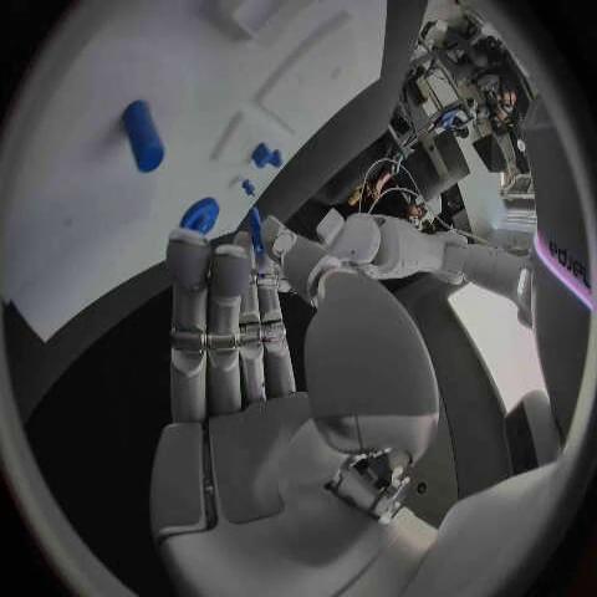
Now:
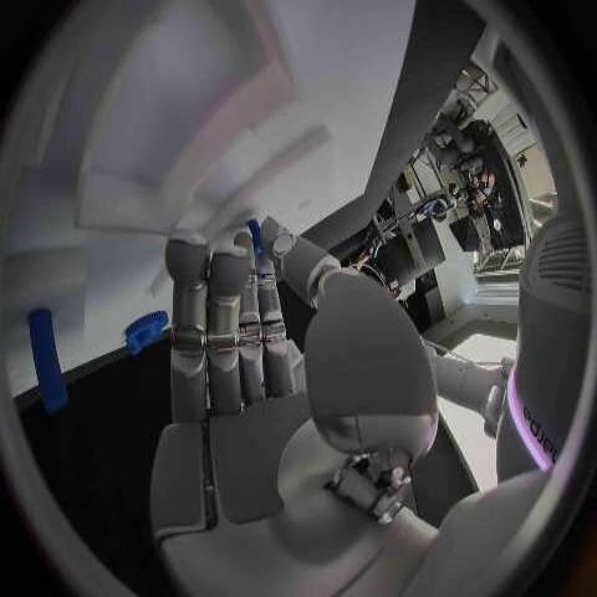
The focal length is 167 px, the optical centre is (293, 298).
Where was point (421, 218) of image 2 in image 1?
[440, 130]
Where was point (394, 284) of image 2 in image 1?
[420, 199]
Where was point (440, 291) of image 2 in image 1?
[468, 215]
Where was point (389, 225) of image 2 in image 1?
[409, 139]
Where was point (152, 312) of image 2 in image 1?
[205, 199]
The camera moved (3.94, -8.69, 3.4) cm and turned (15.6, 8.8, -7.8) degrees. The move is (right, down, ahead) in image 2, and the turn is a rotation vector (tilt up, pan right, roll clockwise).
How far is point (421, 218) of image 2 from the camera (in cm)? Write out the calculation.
Same point in image 1: (440, 130)
Lens distortion: too large to triangulate
Depth: about 105.2 cm
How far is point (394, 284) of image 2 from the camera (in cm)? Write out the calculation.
Same point in image 1: (420, 199)
Lens distortion: too large to triangulate
Depth: about 116.2 cm
